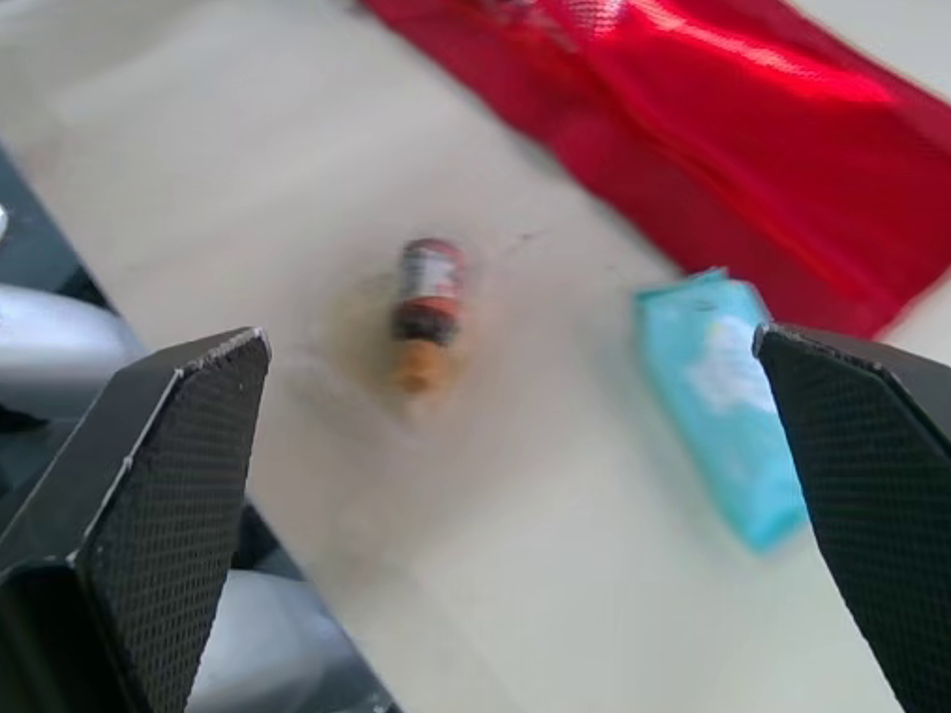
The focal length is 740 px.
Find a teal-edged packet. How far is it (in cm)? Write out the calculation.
Pixel: (698, 321)
Endpoints: (692, 279), (749, 545)
Span in pixels = sqrt((749 - 692)^2 + (545 - 279)^2) = 272 px
True span: about 9.8 cm
Depth = focal length * true span / span in pixels = 740 * 9.8 / 272 = 26.7 cm
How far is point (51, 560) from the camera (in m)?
0.055
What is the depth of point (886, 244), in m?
0.302
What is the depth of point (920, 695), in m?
0.070
